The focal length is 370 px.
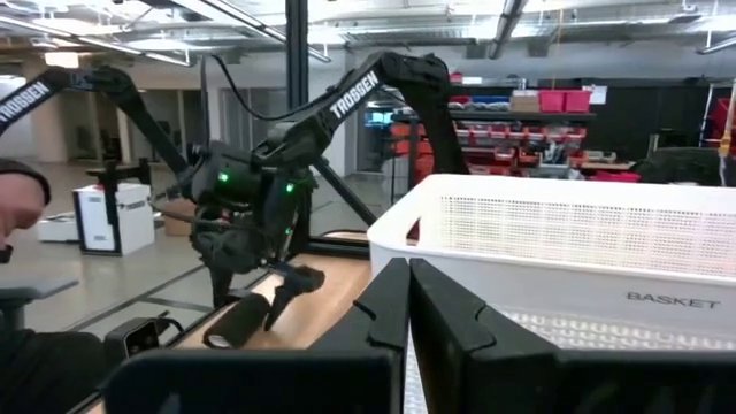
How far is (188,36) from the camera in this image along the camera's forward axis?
461.2cm

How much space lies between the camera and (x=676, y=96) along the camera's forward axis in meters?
3.34

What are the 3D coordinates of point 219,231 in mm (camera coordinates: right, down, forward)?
(-188, 29, 461)

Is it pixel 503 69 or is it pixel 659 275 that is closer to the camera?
pixel 659 275

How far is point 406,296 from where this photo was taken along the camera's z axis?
0.08 m

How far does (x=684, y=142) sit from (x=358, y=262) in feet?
12.88

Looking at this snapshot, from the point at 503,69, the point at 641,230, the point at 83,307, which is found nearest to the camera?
the point at 641,230

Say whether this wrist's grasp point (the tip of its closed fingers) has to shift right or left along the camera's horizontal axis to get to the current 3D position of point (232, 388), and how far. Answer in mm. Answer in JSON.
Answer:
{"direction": "left", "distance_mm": 24}

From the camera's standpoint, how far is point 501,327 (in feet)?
0.21

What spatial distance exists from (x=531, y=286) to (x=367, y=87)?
18.04 inches

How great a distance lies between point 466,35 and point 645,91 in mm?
1845

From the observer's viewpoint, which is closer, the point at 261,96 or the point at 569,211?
the point at 569,211

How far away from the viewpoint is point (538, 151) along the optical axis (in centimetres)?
212.0

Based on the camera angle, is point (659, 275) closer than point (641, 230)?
Yes

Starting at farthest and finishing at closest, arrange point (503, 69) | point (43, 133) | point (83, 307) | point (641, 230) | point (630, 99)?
point (43, 133)
point (503, 69)
point (630, 99)
point (83, 307)
point (641, 230)

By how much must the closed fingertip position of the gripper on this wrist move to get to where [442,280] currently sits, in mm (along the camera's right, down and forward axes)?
(6, -2, -22)

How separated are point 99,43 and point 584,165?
18.066 feet

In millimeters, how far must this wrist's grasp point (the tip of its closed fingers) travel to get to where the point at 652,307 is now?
107

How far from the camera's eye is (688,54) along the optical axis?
3491 millimetres

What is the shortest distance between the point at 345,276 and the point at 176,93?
4992mm

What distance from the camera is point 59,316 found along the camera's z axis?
224.8 centimetres

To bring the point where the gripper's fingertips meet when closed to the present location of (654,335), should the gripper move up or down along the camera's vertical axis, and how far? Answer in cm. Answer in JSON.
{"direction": "down", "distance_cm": 3.2}

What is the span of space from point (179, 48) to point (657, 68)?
534.8 centimetres

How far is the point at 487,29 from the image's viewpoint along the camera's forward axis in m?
3.97

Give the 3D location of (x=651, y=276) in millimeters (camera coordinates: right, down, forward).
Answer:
(107, 26, 140)

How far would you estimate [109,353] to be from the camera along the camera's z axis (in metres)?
0.39

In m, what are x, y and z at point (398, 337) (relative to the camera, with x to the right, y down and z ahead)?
(0.005, 0.021, 0.061)
